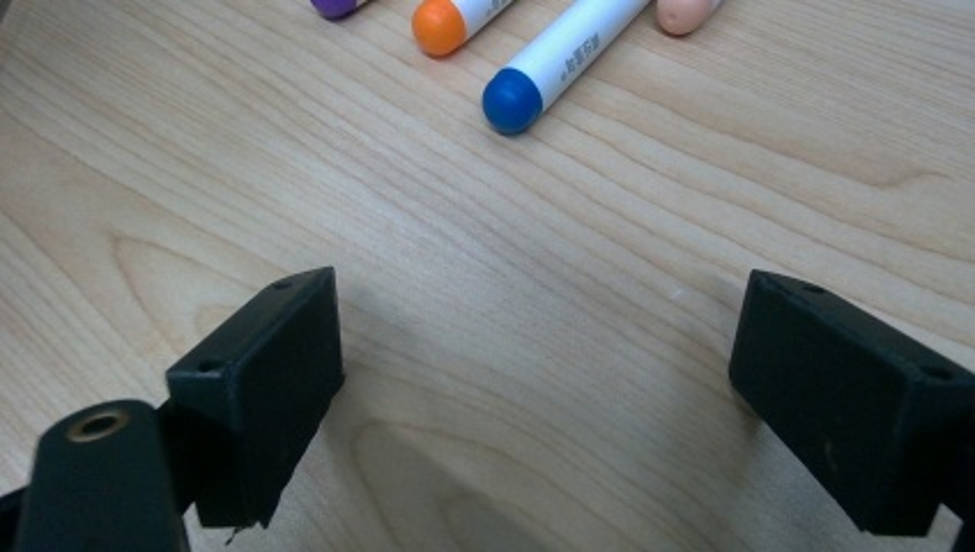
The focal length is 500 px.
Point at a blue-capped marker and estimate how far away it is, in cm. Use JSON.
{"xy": [553, 70], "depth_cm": 12.5}
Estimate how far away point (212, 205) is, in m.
0.122
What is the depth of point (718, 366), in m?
0.103
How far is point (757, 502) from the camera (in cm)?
9.1
